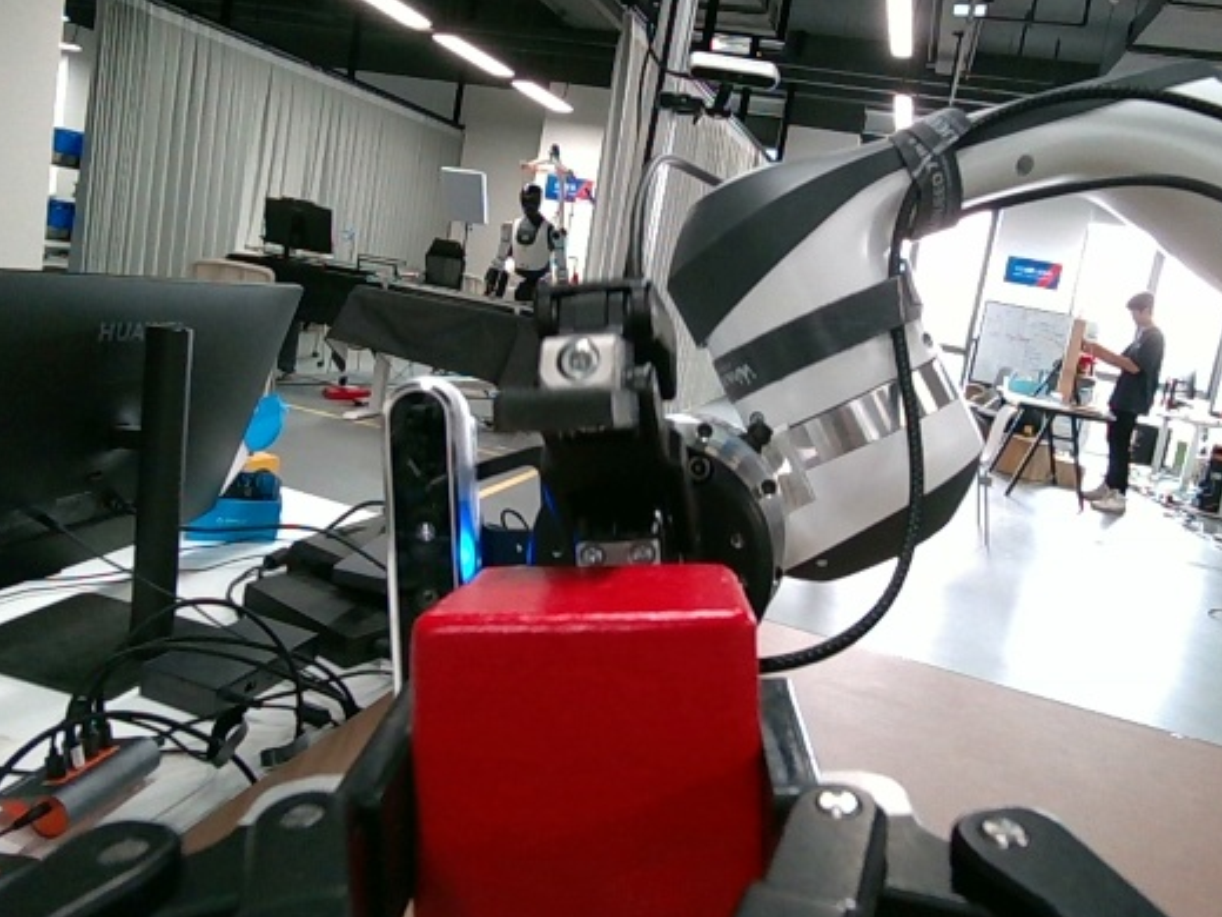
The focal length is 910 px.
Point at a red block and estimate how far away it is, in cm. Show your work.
Location: (588, 748)
Edge pixels: (413, 755), (759, 749)
Size in the image = √((759 − 413)² + (755 − 749)²) = 346 px
Physical size ≈ 4.8 cm
Depth = focal length × physical size ÷ size in the image = 910 × 4.8 ÷ 346 = 12.6 cm
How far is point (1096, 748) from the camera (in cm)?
109.6
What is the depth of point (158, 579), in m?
0.89
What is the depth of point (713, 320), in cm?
39.9
